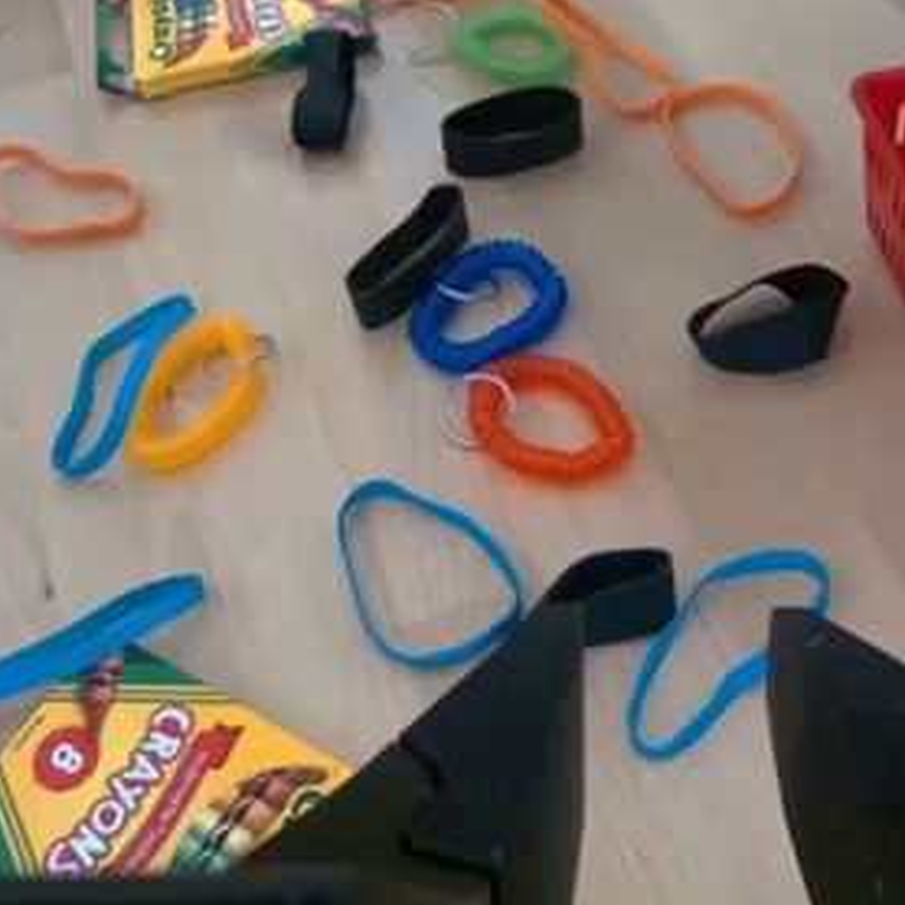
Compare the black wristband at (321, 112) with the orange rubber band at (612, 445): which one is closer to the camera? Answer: the orange rubber band
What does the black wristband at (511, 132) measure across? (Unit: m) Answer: 0.03 metres
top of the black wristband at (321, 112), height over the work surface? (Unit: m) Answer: 0.02 metres
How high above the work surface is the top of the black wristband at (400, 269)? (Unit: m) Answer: 0.02 metres
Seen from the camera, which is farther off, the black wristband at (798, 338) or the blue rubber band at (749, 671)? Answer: the black wristband
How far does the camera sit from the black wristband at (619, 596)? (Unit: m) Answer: 0.30 metres
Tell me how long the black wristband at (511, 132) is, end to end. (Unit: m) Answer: 0.05 metres
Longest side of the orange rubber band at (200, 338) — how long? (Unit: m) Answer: 0.06 metres
